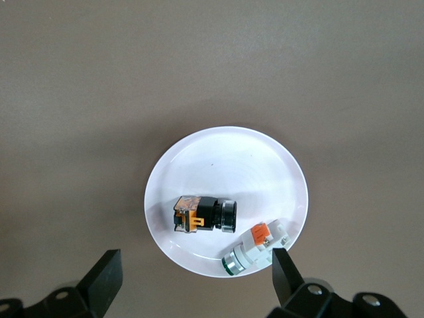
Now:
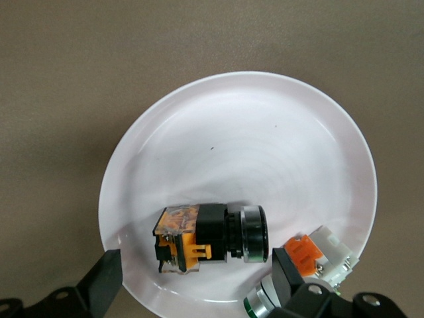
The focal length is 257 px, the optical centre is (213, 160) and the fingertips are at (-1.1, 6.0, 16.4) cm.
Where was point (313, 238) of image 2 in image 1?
[269, 226]
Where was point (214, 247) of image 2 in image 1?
[206, 220]
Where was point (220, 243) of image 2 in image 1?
[209, 218]
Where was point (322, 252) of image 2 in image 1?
[270, 233]
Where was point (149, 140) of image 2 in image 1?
[176, 156]
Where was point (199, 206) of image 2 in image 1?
[200, 197]
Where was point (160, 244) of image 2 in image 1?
[176, 215]
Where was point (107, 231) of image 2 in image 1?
[147, 206]
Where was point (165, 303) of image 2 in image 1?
[175, 252]
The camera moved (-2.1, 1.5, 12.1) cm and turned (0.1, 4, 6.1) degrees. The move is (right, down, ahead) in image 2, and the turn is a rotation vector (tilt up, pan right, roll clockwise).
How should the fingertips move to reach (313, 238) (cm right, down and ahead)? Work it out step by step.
Same point in image 1: (269, 226)
Lens distortion: small
Without the rotation = (269, 226) rotated by (-0.1, -4, -6.1) degrees = (257, 220)
Shift in x = 257 - 313 = -56 px
Pixels from centre = 257 - 213 = 44 px
Depth = (focal length · move right - pixels from centre · move ahead) / shift = (257 · (-2.1) - 44 · 12.1) / (-56) = (-539.7 - 532.4) / (-56) = -1072.1 / (-56) = 19.1 cm
Right of the camera = (x - centre x) · depth / focal length = (313 - 213) · 19.1 / 257 = 7.4 cm
Down from the camera = (y - centre y) · depth / focal length = (238 - 160) · 19.1 / 257 = 5.8 cm
From the fingertips = (right, down, depth) - fingertips = (7.4, 5.8, 19.1) - (-1.1, 6.0, 16.4) = (8.5, -0.2, 2.7) cm
Between the fingers? no
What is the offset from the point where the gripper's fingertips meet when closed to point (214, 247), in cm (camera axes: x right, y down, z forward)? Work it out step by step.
Same point in image 1: (206, 220)
Lens distortion: small
Without the rotation = (206, 220) rotated by (-0.1, -4, -6.1) degrees = (194, 222)
Shift in y = 222 - 247 = -25 px
Pixels from centre = 222 - 160 = 62 px
Depth = (focal length · move down - pixels from centre · move ahead) / shift = (257 · 1.5 - 62 · 12.1) / (-25) = (385.5 - 750.2) / (-25) = -364.7 / (-25) = 14.6 cm
Right of the camera = (x - centre x) · depth / focal length = (214 - 213) · 14.6 / 257 = 0.1 cm
Down from the camera = (y - centre y) · depth / focal length = (247 - 160) · 14.6 / 257 = 4.9 cm
From the fingertips = (right, down, depth) - fingertips = (0.1, 4.9, 14.6) - (-1.1, 6.0, 16.4) = (1.2, -1.1, -1.8) cm
Between the fingers? maybe
